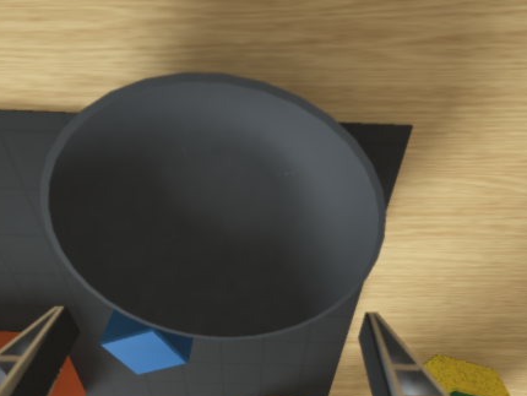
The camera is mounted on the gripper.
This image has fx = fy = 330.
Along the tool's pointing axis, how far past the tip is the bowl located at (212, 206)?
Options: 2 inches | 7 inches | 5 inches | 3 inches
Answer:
3 inches
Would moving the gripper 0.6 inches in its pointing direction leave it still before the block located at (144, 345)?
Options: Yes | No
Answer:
Yes
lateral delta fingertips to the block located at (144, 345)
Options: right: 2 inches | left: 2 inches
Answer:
left: 2 inches
